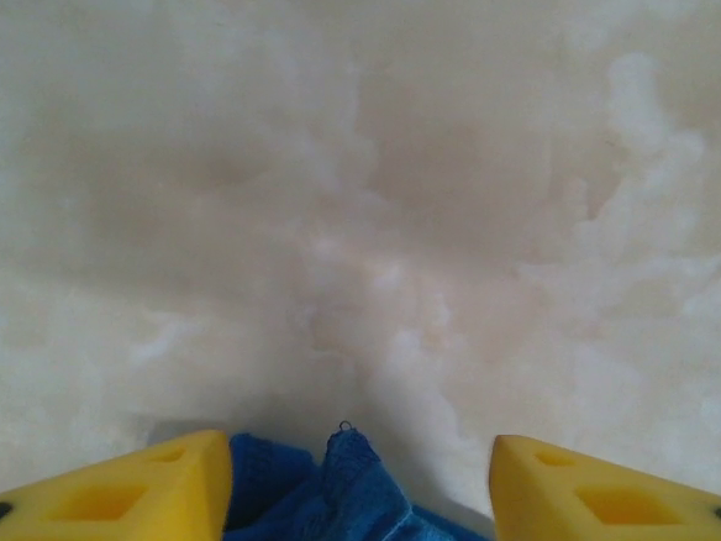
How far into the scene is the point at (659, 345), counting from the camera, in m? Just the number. 0.137
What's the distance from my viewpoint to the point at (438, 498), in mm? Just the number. 139
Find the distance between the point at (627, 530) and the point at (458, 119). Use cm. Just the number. 9.3
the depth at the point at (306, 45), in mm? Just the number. 114
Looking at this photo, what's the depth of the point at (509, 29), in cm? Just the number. 11.8
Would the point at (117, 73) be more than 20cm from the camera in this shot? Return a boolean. false
